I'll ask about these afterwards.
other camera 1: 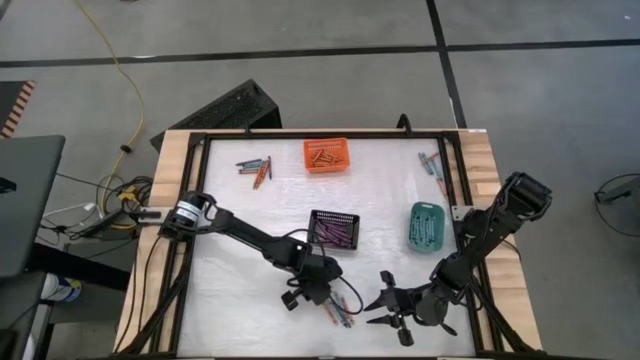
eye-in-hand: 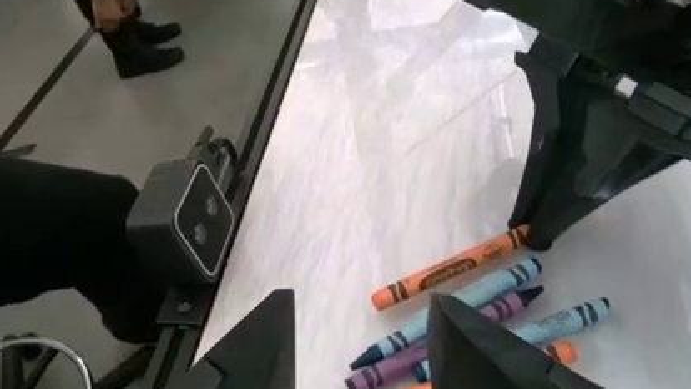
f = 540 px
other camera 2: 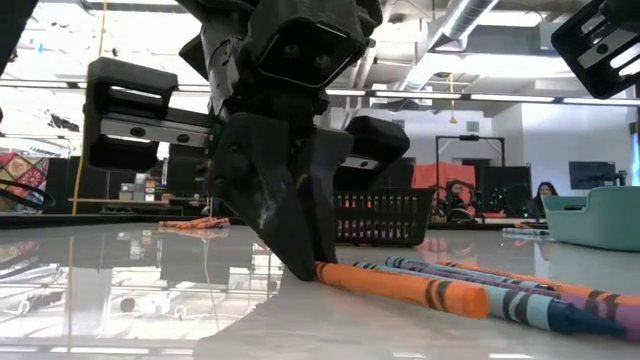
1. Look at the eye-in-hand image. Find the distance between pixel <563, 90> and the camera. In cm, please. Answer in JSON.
{"estimate_cm": 23.8}
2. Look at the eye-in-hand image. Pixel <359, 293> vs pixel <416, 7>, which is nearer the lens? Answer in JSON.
{"estimate": "pixel <359, 293>"}
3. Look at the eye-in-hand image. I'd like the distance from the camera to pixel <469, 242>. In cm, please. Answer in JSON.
{"estimate_cm": 26.2}
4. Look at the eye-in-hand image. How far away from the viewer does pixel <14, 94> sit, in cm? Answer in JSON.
{"estimate_cm": 203.1}
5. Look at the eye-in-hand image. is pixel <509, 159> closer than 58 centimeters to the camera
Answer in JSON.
{"estimate": true}
